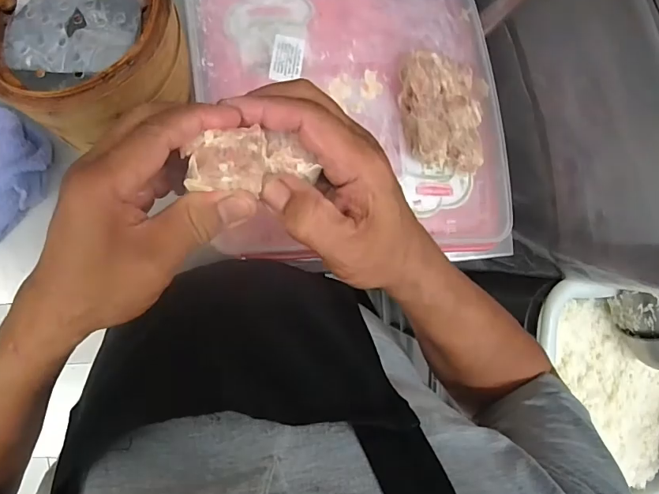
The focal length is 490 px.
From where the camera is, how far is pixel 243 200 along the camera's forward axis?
0.755ft

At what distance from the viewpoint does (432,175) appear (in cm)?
48.6

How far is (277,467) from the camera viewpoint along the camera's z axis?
0.671 feet

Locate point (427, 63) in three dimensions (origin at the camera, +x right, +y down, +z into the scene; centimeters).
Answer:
(10.6, -17.2, 44.4)

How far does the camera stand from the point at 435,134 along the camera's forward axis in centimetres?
44.7

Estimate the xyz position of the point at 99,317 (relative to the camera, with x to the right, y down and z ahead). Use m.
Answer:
(-0.109, 0.034, 0.213)

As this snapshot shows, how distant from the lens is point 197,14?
0.434 meters

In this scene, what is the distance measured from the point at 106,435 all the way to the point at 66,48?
0.827ft

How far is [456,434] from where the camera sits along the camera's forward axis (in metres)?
0.249

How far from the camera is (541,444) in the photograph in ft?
0.869

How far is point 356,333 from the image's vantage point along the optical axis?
1.045ft

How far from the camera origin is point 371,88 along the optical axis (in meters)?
0.468

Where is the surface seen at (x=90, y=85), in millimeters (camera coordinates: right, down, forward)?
(-138, -103, 259)
